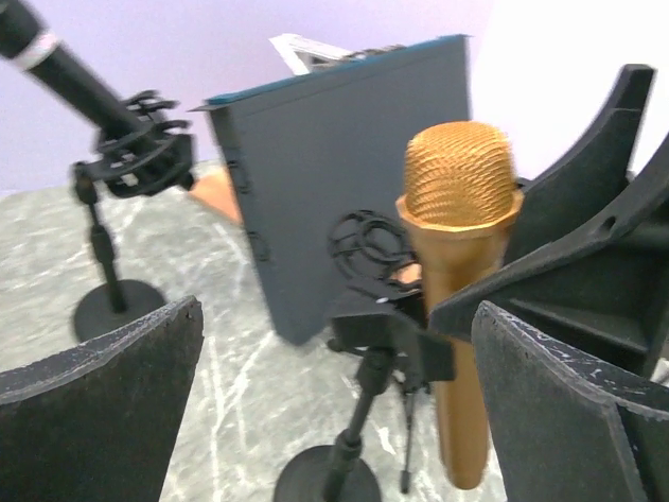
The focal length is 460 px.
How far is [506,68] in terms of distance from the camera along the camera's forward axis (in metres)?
0.97

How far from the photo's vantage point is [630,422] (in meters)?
0.06

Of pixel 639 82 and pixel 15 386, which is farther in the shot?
pixel 639 82

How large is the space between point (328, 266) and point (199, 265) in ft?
0.69

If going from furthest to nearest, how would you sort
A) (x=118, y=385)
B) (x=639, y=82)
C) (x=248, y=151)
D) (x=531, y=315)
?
(x=248, y=151)
(x=639, y=82)
(x=531, y=315)
(x=118, y=385)

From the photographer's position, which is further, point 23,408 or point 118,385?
point 118,385

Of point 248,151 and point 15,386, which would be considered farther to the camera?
point 248,151

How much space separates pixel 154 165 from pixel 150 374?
1.077 ft

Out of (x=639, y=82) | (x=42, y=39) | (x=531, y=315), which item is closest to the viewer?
(x=531, y=315)

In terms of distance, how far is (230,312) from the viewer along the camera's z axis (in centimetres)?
61.2

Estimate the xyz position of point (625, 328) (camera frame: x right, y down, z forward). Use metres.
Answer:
(0.099, 0.026, 0.150)

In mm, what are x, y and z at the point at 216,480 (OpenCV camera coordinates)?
(-118, 230, 463)

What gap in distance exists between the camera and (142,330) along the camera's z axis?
111 millimetres

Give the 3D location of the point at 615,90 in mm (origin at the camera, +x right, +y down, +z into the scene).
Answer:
(123, -70, 194)

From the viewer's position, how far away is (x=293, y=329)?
1.788 feet

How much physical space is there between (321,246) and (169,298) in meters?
0.22

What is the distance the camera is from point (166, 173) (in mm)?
407

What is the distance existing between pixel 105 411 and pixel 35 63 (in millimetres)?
345

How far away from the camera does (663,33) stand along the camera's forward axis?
704 millimetres

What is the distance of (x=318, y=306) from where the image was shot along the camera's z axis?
22.27 inches

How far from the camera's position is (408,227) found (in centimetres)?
18.8

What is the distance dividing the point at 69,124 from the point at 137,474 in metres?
0.72

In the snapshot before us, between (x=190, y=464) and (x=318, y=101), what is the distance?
40.5 cm
